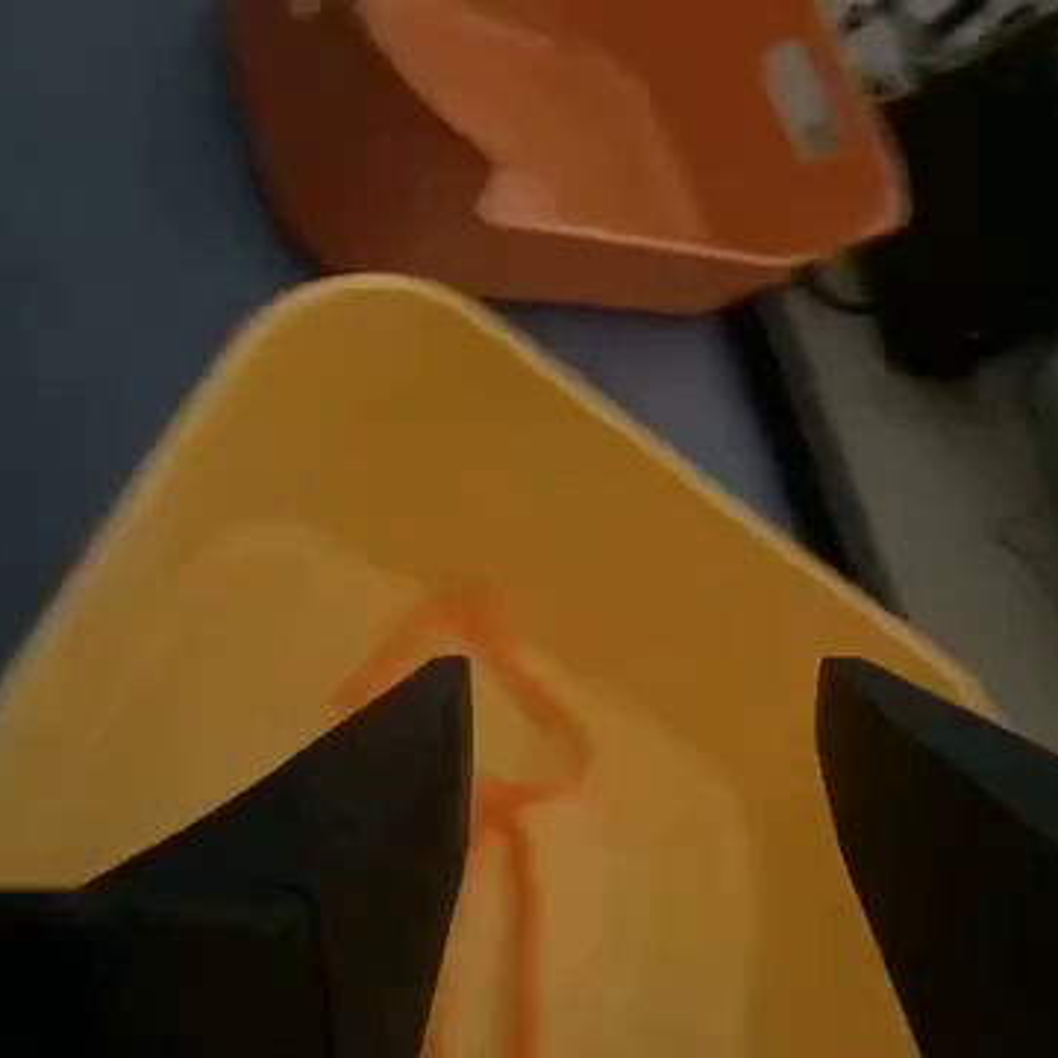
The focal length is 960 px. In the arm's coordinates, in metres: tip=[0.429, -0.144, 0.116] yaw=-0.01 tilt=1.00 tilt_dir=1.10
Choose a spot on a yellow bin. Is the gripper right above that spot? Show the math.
Yellow bin: pixel (401, 504)
Spot straight below the gripper: (284, 852)
Error right in the picture: about 0.008 m
Error up in the picture: about 0.075 m
Picture right, in the arm's axes = (cos(yaw), sin(yaw)) = (cos(-0.01), sin(-0.01)) = (1.000, -0.010)
Picture up, in the arm's axes = (-sin(yaw), cos(yaw)) = (0.010, 1.000)
Move = error right * picture right + error up * picture up = 0.008 * (1.000, -0.010) + 0.075 * (0.010, 1.000) = (0.009, 0.075) m
New position = tip + move = (0.429, -0.144) + (0.009, 0.075) = (0.438, -0.069) m
Distance to move = sqrt(0.009^2 + 0.075^2) = 0.076 m
Lined up (within 0.02 m)? 0.076 >= 0.02, so no
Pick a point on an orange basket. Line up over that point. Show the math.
Orange basket: pixel (598, 151)
Spot straight below the gripper: (284, 852)
Error right in the picture: about 0.081 m
Error up in the picture: about 0.261 m
Picture right, in the arm's axes = (cos(yaw), sin(yaw)) = (cos(-0.01), sin(-0.01)) = (1.000, -0.010)
Picture up, in the arm's axes = (-sin(yaw), cos(yaw)) = (0.010, 1.000)
Move = error right * picture right + error up * picture up = 0.081 * (1.000, -0.010) + 0.261 * (0.010, 1.000) = (0.084, 0.260) m
New position = tip + move = (0.429, -0.144) + (0.084, 0.260) = (0.513, 0.116) m
Distance to move = sqrt(0.084^2 + 0.260^2) = 0.273 m
Lined up before moving (within 0.02 m)? 0.273 >= 0.02, so no
